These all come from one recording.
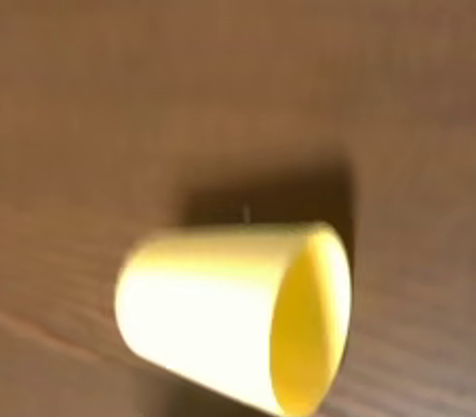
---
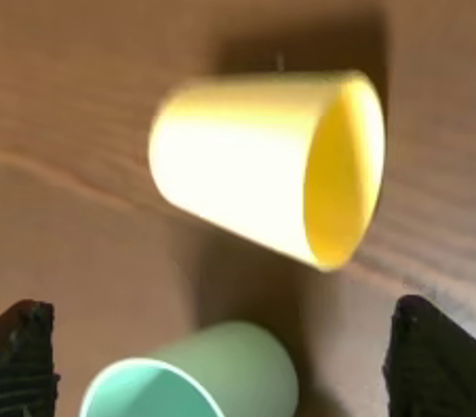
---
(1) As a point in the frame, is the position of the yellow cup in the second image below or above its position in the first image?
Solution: above
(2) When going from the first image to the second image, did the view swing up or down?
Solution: down
